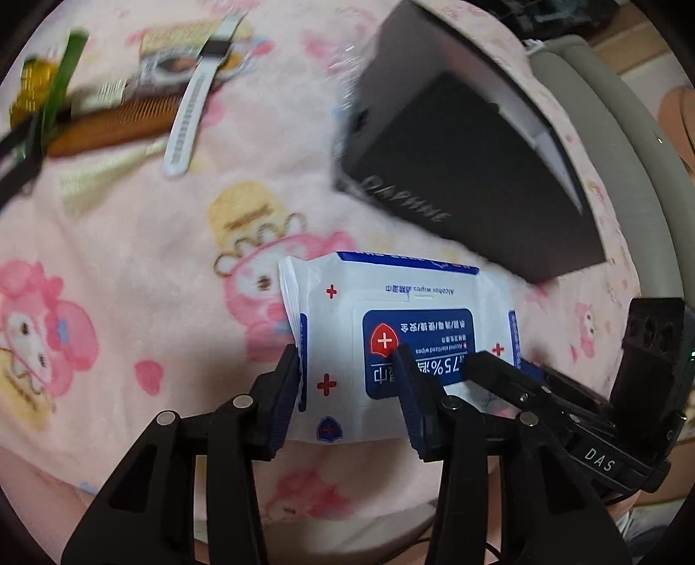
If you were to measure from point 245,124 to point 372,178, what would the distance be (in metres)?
0.097

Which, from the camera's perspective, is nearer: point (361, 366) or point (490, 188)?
point (361, 366)

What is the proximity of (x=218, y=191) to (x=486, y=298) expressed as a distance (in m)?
0.180

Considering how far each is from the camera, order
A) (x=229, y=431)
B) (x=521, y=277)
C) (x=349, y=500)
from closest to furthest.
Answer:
(x=229, y=431), (x=349, y=500), (x=521, y=277)

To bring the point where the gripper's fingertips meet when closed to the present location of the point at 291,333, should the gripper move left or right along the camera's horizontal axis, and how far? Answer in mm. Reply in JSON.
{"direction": "left", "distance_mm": 29}

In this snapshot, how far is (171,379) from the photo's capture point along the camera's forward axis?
106mm

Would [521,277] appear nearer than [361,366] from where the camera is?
No

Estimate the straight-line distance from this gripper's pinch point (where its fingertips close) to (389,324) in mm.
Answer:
27

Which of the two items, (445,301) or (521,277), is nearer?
(445,301)

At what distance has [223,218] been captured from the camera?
0.129 metres

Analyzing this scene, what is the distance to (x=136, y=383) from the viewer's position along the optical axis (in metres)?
0.095

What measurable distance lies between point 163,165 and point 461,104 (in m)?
0.167

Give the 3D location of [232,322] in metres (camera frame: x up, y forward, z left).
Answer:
(-0.020, 0.126, 0.057)

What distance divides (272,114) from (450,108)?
12.2 centimetres

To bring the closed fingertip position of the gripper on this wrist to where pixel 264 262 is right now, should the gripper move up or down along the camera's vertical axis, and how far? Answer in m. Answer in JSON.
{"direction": "up", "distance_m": 0.046}

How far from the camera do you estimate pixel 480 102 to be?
10.1cm

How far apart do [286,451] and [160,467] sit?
9.9 cm

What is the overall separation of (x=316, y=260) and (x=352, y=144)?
93mm

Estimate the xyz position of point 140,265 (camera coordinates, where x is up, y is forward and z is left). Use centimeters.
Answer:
(0.9, 10.4, 10.2)

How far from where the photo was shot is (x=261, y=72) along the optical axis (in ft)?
0.530

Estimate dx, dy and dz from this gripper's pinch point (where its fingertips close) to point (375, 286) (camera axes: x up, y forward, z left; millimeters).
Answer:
(33, 8, -15)

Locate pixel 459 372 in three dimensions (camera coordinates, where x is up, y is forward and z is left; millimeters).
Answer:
(-51, 138, -65)

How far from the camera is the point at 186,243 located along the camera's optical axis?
4.63 inches

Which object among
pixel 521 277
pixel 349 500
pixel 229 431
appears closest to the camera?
pixel 229 431

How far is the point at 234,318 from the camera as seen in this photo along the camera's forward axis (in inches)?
4.98

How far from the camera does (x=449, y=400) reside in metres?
0.077

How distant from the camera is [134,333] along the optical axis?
0.099 m
